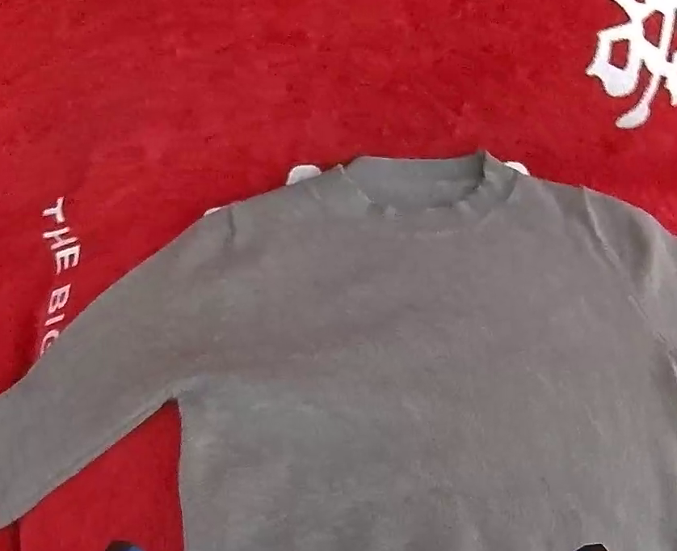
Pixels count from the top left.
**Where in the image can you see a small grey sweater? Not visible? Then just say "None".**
(416, 400)

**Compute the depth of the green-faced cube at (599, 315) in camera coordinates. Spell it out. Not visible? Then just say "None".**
None

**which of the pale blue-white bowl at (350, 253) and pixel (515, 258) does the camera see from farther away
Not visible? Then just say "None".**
None

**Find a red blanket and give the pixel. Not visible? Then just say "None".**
(271, 28)

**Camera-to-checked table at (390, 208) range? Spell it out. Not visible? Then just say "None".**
None

